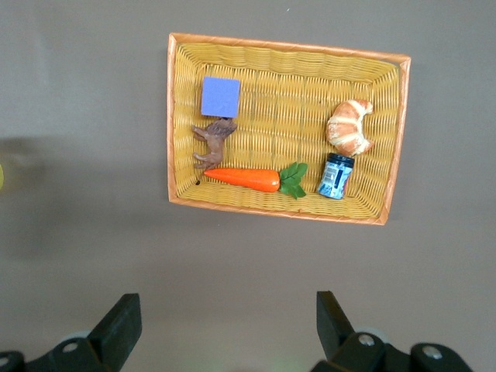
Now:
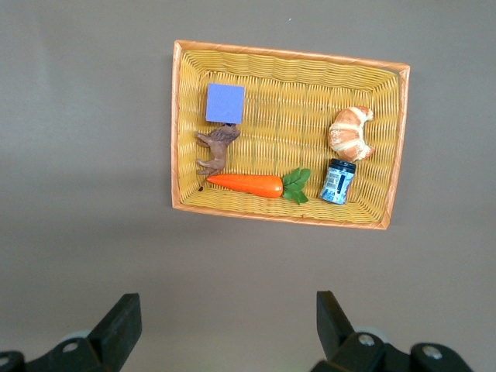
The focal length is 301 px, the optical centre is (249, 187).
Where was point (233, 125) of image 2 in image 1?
[230, 119]
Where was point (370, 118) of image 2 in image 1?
[370, 111]
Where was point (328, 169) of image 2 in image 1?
[326, 163]
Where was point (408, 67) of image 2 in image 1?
[408, 59]
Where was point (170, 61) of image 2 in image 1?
[165, 54]
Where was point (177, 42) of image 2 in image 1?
[171, 35]
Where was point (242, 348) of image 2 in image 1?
[239, 340]
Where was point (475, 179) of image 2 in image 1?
[479, 174]
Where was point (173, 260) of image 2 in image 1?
[171, 252]
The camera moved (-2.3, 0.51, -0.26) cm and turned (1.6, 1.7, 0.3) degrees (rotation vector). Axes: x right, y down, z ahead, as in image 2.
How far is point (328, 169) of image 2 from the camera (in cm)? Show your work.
Match in image 1: (326, 163)
Lens distortion: small
Without the rotation = (326, 163) rotated by (-1.6, -1.7, -0.3) degrees = (316, 171)
Shift in x = 316 - 328 = -12 px
Pixels from centre = 316 - 249 = 67 px
Depth = (focal length * move right - pixels from centre * move ahead) / shift = (301 * (-2.3) - 67 * (-0.26)) / (-12) = (-692.3 - (-17.42)) / (-12) = -674.88 / (-12) = 56.2 cm
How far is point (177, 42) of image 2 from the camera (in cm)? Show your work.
Match in image 1: (171, 35)
Lens distortion: small
Without the rotation = (171, 35) rotated by (-1.6, -1.7, -0.3) degrees = (162, 45)
Shift in x = 162 - 177 = -15 px
Pixels from centre = 162 - 249 = -87 px
Depth = (focal length * move right - pixels from centre * move ahead) / shift = (301 * (-2.3) - (-87) * (-0.26)) / (-15) = (-692.3 - 22.62) / (-15) = -714.92 / (-15) = 47.7 cm
